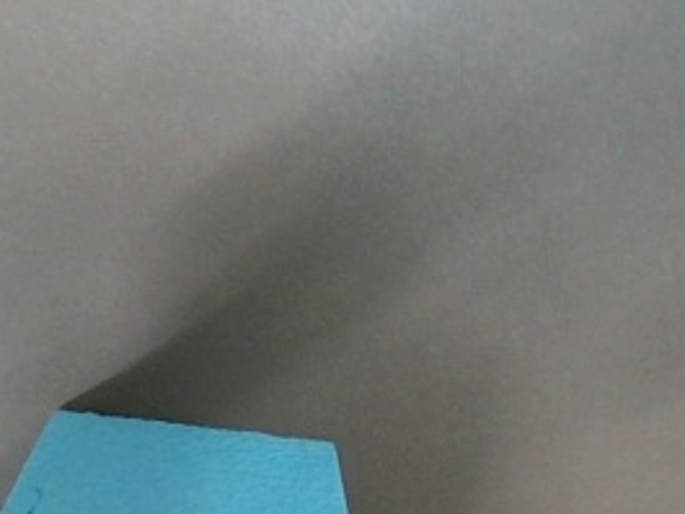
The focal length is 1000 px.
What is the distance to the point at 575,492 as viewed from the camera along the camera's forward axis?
0.708ft

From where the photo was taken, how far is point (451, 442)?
211mm

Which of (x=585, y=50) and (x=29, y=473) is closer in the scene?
(x=29, y=473)

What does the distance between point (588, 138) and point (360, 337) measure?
5.9 centimetres

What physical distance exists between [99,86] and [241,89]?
0.027 metres

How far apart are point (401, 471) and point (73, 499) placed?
0.245 ft

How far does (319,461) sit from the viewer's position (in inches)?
7.68

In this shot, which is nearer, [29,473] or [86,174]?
[29,473]

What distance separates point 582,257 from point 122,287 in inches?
3.63

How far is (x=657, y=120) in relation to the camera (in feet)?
0.655

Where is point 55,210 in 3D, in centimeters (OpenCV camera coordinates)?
(-5.7, -0.9, 19.4)

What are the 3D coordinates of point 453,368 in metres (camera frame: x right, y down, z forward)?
(0.022, 0.023, 0.208)

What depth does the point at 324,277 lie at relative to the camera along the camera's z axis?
0.201 metres

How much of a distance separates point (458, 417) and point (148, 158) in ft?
0.271

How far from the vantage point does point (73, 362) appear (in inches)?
7.92

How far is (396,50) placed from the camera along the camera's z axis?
19.3 cm

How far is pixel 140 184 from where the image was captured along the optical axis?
19.4 centimetres

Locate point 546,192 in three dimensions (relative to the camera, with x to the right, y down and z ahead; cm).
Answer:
(4.0, -1.3, 20.1)

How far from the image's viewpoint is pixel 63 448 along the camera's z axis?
0.185m

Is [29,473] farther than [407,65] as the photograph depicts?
No
